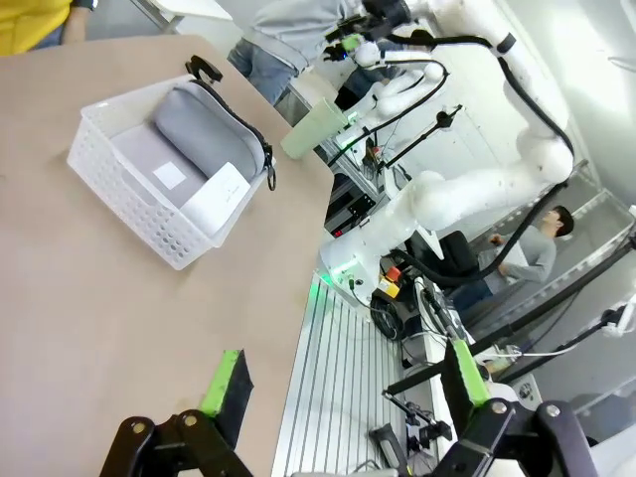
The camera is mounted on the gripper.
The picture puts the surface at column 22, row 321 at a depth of 21.9 centimeters.
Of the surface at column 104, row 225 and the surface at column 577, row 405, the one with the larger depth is the surface at column 577, row 405.
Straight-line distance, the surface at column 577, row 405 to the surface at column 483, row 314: 113.6 centimeters.
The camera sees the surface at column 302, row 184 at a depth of 85.4 centimeters.
